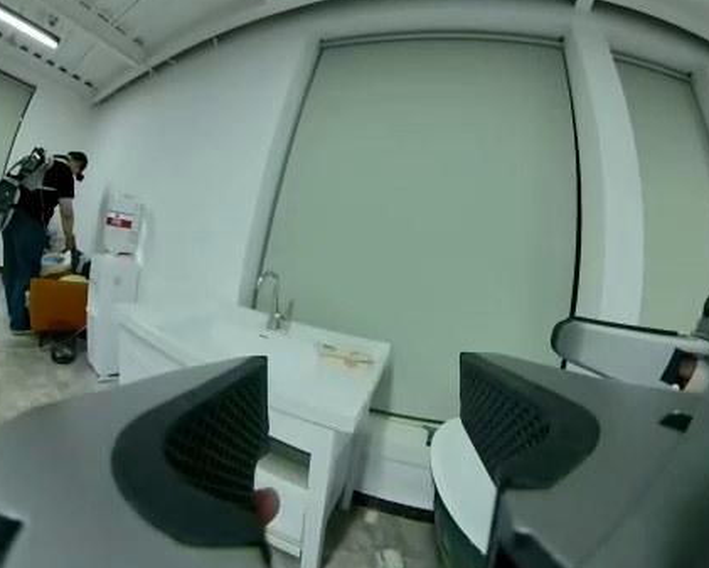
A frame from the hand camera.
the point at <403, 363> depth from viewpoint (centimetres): 112.0
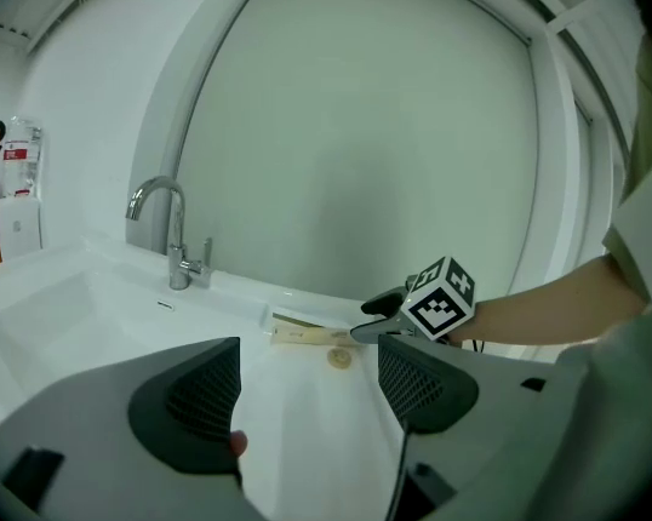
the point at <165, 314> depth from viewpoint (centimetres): 32.4
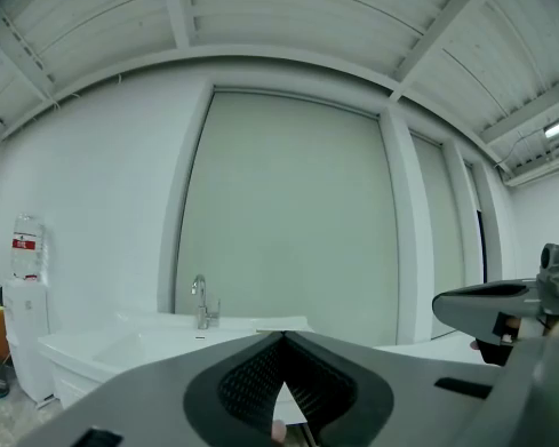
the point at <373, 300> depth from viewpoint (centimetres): 99.4
